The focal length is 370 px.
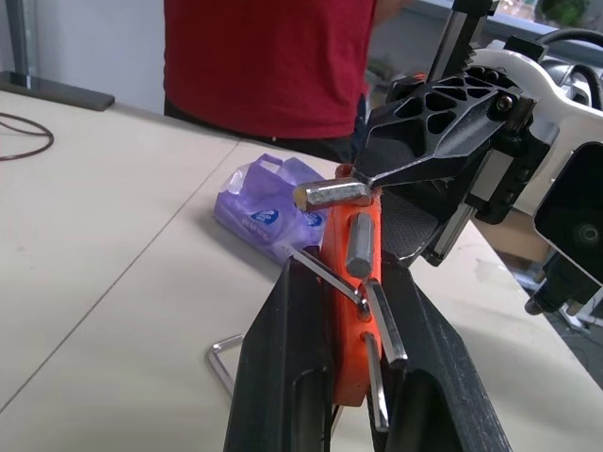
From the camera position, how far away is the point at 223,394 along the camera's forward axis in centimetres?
20.3

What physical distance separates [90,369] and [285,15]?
1.796 feet

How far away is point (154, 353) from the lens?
214mm

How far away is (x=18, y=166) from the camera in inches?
14.13

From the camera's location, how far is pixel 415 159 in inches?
3.33

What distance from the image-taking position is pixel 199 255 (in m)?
0.31

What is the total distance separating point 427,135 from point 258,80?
1.884 feet

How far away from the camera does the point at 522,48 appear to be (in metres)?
0.14

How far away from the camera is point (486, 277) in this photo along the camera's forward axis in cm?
43.2

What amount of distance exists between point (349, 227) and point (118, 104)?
2.237ft

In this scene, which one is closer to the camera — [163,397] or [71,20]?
[163,397]

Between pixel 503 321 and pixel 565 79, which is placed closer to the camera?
pixel 565 79

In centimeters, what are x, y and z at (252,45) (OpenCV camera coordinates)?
(-7.9, -28.9, 58.2)

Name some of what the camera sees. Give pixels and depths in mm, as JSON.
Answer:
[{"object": "bent rod", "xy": [218, 363], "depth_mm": 219}, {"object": "holder", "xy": [352, 282], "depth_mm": 72}, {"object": "purple bag", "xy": [268, 201], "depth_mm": 338}]

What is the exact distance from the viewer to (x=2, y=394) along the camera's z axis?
0.567 ft

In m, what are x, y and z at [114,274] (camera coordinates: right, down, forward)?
(-0.135, 0.033, 0.264)

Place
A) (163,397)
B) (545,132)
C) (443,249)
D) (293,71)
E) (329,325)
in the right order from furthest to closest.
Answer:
(293,71) > (163,397) > (443,249) > (545,132) > (329,325)

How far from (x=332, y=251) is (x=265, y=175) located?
0.957 ft
